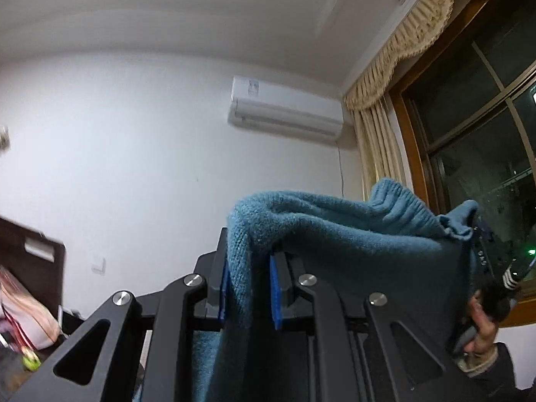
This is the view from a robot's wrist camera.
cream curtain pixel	(377, 141)
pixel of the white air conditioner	(284, 117)
